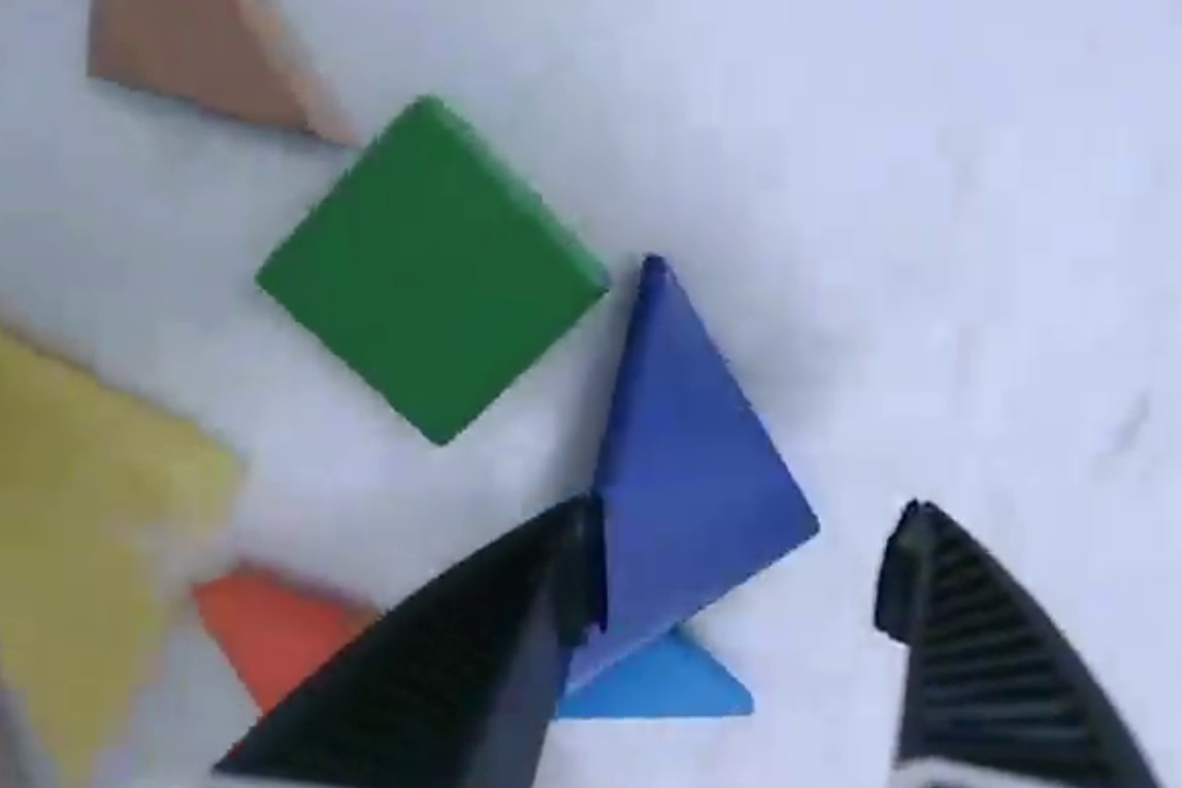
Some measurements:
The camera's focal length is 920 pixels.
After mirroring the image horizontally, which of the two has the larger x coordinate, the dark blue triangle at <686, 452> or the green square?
The green square.
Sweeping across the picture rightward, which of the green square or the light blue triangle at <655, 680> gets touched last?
The light blue triangle.
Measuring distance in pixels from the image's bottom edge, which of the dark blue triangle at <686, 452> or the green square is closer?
The dark blue triangle.
